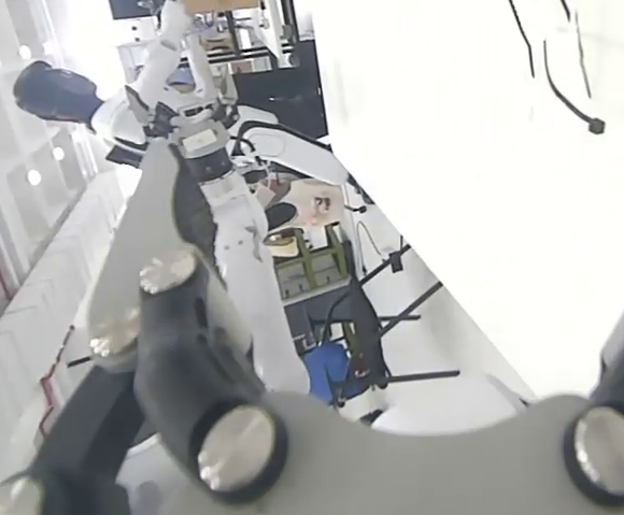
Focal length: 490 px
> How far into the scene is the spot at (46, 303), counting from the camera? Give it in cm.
544.8 cm.
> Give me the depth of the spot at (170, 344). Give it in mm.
That's 88 mm.
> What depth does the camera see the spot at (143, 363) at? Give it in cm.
Roughly 8.9 cm from the viewpoint.
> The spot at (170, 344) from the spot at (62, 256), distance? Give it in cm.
Just about 599.2 cm.
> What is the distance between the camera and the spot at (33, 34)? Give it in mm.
5005 mm from the camera.
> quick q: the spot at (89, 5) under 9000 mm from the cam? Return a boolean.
True
